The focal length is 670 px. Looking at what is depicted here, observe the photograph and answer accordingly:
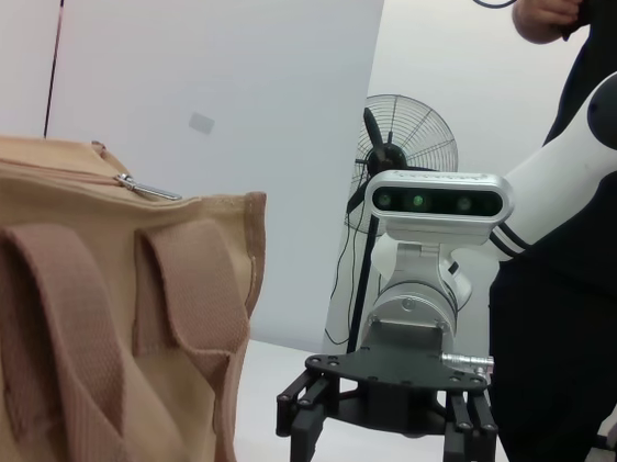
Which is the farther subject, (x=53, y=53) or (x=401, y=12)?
(x=401, y=12)

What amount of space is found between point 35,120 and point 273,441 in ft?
1.69

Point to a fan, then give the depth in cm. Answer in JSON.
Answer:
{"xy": [408, 144], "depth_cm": 263.6}

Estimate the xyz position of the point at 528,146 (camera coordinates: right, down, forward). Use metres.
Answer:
(0.822, -0.316, 2.534)

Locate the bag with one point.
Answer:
(85,340)

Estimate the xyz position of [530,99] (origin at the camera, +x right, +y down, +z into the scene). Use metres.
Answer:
(0.820, -0.487, 2.508)

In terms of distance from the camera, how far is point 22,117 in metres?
0.82

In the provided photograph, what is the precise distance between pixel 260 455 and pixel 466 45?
85.56 inches

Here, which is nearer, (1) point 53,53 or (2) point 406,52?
(1) point 53,53

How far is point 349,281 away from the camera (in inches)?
113.02

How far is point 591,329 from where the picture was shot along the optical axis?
96.6 centimetres

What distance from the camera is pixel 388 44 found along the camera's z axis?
250.9 cm

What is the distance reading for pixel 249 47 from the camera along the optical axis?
858 mm

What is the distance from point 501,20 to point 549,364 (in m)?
1.79

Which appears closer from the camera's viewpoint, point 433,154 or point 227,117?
point 227,117

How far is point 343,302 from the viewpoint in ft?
9.46

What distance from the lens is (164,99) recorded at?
2.855ft

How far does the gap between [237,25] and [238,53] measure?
0.03 m

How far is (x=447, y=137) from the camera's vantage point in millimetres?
2626
